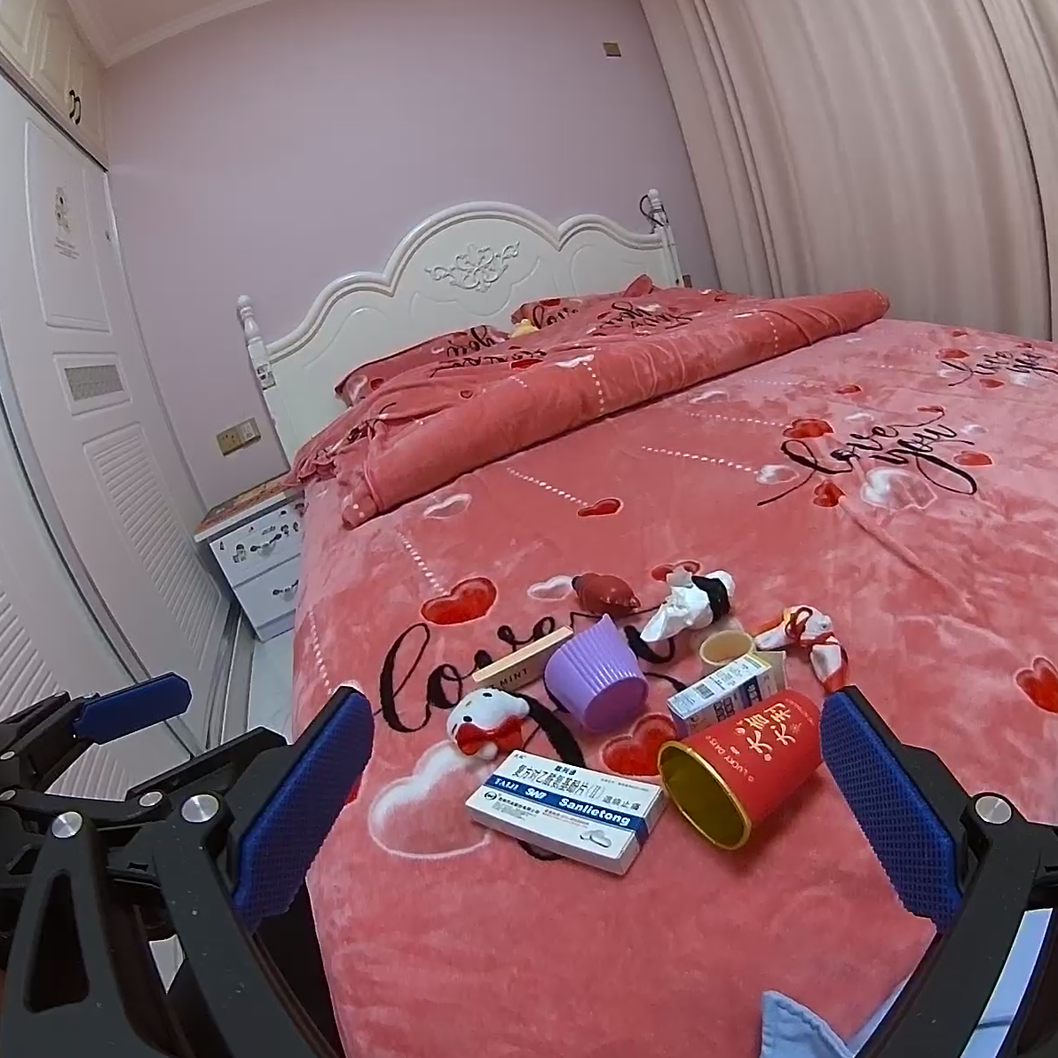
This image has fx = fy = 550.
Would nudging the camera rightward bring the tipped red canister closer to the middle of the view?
yes
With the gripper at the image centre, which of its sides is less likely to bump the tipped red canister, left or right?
left
